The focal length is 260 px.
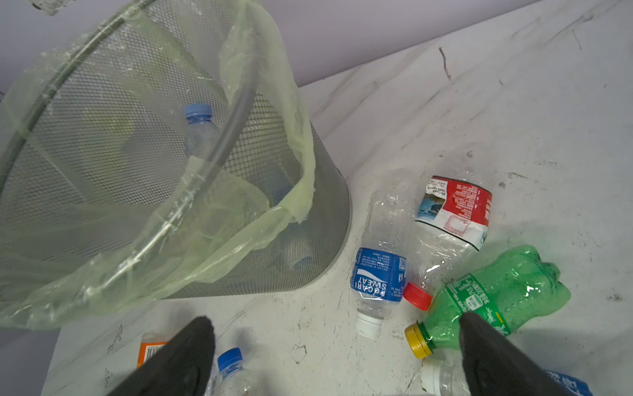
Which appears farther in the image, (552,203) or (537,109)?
(537,109)

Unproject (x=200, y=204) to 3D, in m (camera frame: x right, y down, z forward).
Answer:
(-0.058, 0.003, 0.137)

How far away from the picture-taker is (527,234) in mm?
298

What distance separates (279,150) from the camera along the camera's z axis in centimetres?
16.8

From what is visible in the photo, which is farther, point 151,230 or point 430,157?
point 430,157

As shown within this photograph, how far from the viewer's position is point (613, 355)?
0.792 feet

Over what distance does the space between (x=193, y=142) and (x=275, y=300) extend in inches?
9.68

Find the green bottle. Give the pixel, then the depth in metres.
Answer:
(500, 291), 0.244 metres

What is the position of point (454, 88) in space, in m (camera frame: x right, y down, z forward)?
(0.222, -0.163, 0.391)

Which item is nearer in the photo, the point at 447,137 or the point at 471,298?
the point at 471,298

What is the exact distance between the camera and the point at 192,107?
341mm

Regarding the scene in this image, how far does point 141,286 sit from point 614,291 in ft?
1.368

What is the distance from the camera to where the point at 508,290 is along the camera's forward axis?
0.242 metres

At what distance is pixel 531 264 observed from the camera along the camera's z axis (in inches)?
9.61

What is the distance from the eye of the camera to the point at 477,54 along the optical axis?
39.1cm

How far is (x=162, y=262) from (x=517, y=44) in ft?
1.708

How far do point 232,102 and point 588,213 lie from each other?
389mm

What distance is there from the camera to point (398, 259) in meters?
0.300
